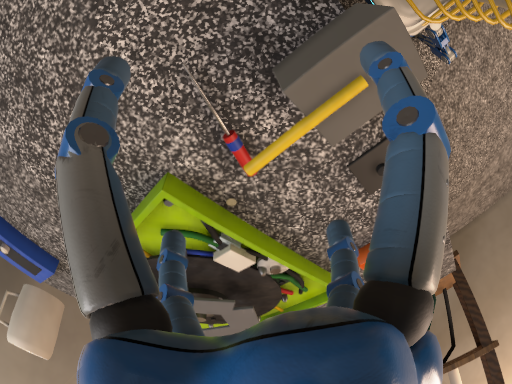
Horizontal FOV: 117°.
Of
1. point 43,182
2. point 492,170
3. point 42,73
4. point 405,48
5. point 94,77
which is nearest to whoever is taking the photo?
point 94,77

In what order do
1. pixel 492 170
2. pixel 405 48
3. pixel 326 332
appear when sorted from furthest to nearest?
pixel 492 170 > pixel 405 48 > pixel 326 332

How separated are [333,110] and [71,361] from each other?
2050 mm

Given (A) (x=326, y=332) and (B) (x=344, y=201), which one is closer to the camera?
(A) (x=326, y=332)

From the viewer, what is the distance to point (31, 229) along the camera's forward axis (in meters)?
0.53

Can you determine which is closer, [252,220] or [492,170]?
[252,220]

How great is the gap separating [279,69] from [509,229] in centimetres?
278.1

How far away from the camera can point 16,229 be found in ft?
1.73

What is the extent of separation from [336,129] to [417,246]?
0.866 feet

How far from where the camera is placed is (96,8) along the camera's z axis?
9.07 inches

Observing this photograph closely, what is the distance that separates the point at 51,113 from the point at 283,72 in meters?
0.40

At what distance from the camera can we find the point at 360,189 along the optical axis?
1.614 feet

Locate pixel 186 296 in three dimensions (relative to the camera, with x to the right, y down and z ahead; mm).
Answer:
(-39, 59, 129)

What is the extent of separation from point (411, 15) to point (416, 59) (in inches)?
25.95

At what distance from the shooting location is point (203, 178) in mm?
450

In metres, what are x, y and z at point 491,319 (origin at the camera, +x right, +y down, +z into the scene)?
(2.081, 1.127, 1.291)

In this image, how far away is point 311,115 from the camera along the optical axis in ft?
0.87

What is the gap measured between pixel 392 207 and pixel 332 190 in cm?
45.6

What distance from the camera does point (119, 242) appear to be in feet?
0.16

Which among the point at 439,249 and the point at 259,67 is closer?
the point at 439,249

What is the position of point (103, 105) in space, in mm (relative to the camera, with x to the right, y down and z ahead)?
(-50, -28, 68)

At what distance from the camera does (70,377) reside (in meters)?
1.03

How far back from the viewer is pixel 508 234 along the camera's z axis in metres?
1.51
